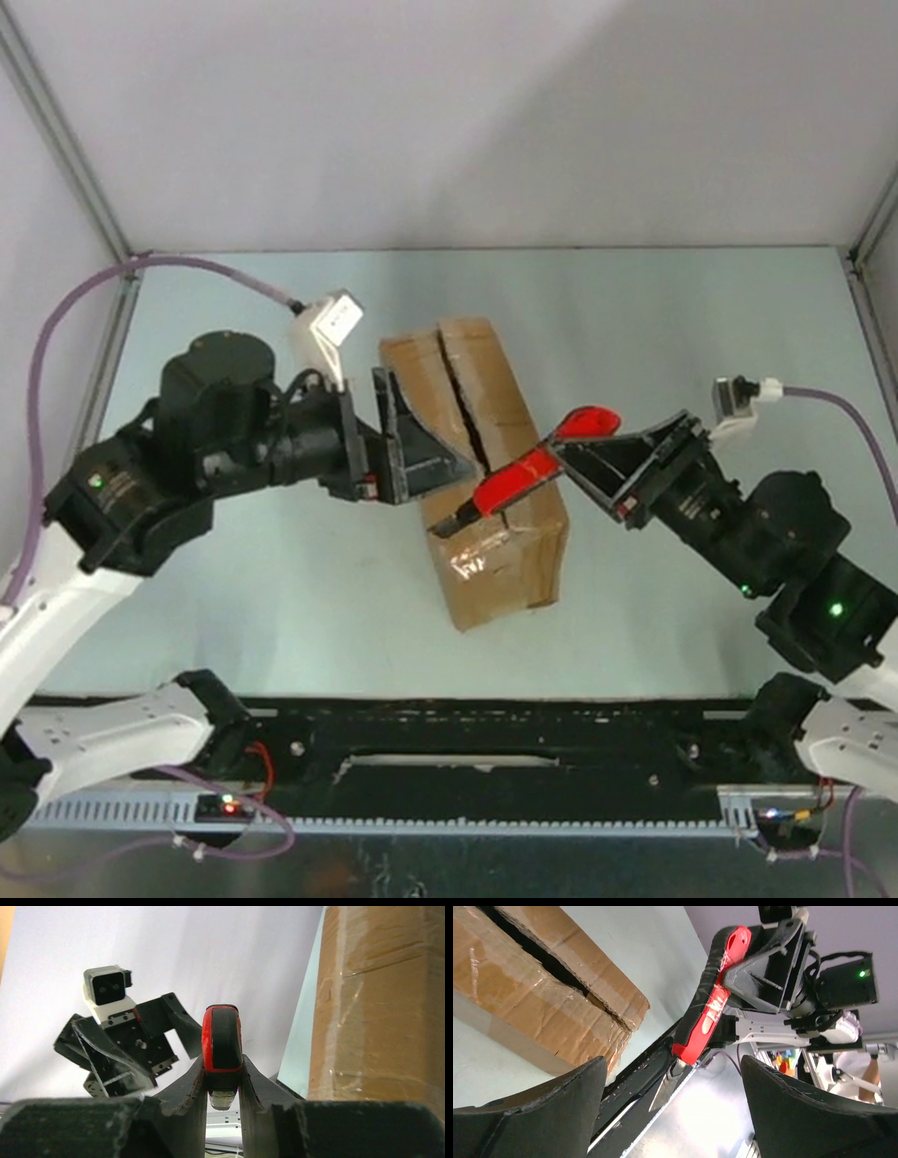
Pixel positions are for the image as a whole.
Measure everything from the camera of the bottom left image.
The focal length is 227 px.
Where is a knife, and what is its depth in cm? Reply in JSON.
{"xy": [222, 1047], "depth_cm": 10.3}
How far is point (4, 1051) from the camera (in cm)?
70.0
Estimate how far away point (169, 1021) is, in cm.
31.6
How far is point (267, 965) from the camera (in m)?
0.830
